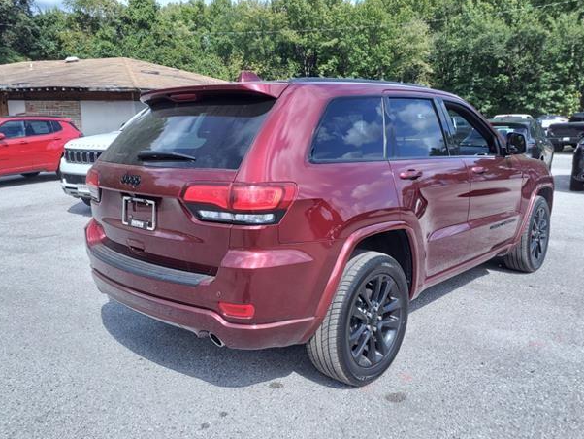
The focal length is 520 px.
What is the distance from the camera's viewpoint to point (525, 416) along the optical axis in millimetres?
2889

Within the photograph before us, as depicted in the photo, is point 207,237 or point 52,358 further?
point 52,358

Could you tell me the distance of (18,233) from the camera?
7489 mm

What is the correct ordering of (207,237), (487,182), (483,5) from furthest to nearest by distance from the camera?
(483,5), (487,182), (207,237)

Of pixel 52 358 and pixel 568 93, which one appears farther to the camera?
pixel 568 93

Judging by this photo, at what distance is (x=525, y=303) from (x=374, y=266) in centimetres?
219

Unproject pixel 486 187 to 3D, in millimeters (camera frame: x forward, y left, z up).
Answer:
(4408, -1658, 269)

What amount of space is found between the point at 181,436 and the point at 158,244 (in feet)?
3.49

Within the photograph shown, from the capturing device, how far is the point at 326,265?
287 cm

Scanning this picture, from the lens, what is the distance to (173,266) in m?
2.97

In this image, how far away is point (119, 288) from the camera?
3.26 metres

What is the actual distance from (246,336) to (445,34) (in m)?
38.2

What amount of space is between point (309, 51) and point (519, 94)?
14.2 meters

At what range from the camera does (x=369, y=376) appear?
3.21 metres

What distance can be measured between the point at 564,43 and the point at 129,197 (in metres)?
32.5

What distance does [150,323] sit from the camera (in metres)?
4.21

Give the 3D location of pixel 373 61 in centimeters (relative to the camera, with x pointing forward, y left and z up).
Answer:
(3533, -560, 1078)

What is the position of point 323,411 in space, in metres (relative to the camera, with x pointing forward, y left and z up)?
(2.97, -0.18, -1.10)

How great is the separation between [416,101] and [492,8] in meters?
38.0

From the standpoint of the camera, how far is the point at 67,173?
838cm

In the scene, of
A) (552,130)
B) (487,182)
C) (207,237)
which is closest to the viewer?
(207,237)

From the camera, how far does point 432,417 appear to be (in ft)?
9.48

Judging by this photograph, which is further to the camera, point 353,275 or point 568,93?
point 568,93
